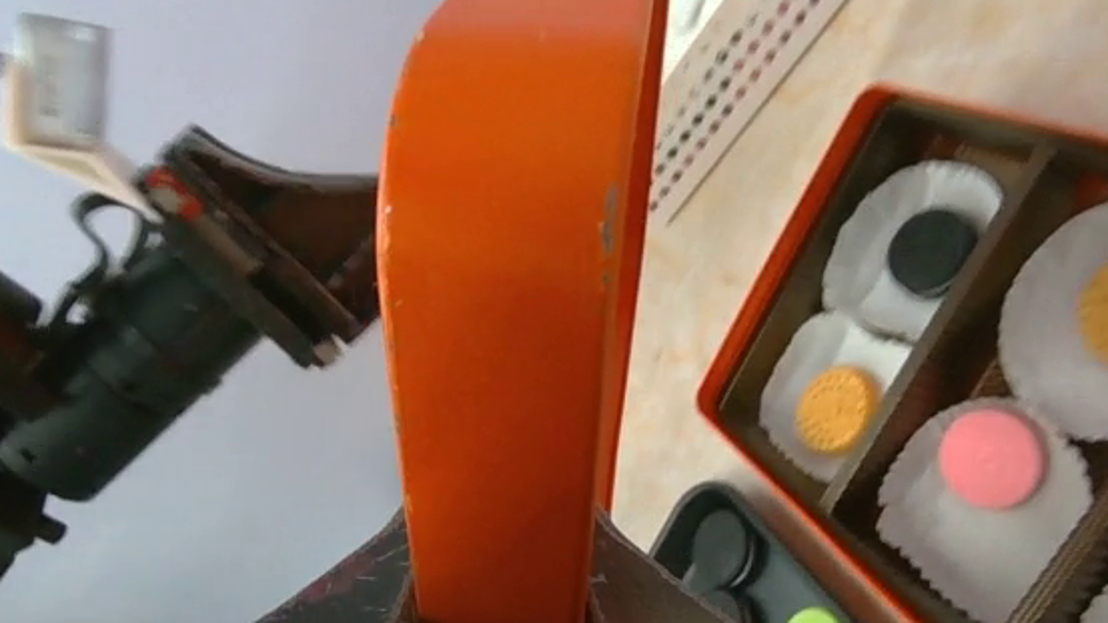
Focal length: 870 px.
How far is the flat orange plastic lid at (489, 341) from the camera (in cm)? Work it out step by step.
Physical size: about 1.7 cm
Edges: (386, 331), (603, 354)
Apparent size = sqrt((603 - 386)^2 + (354 - 331)^2) = 218 px
Depth = focal length * physical size / apparent size = 870 * 1.7 / 218 = 6.8 cm
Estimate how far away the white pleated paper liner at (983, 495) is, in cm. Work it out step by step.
Physical size: about 8.4 cm
Edges: (924, 575), (1041, 419)
Apparent size = sqrt((1041 - 924)^2 + (575 - 419)^2) = 195 px
Depth = focal length * physical size / apparent size = 870 * 8.4 / 195 = 37.5 cm
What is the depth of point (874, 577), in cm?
36.9
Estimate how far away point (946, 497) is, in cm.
39.7
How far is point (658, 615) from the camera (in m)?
0.082
